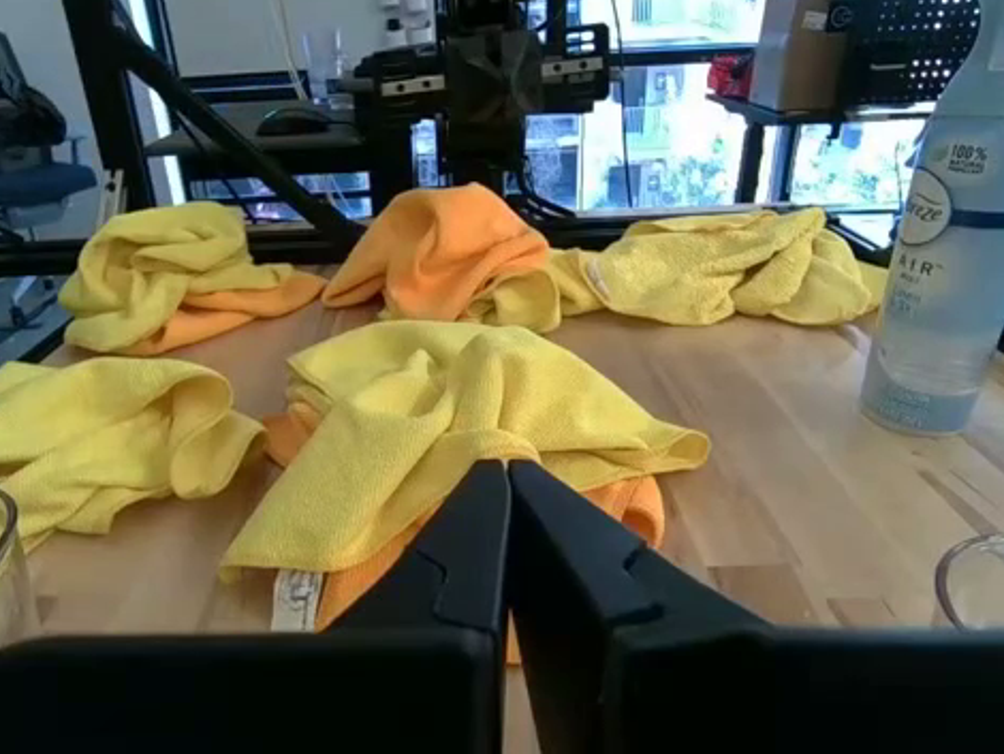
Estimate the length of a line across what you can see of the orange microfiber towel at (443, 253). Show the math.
Actual size ≈ 18.0 cm
Edges: (343, 264), (545, 243)
Size in the image = √((545 − 343)² + (264 − 243)²) = 203 px
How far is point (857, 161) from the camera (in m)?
3.168
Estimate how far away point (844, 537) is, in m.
0.332
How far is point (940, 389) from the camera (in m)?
0.390
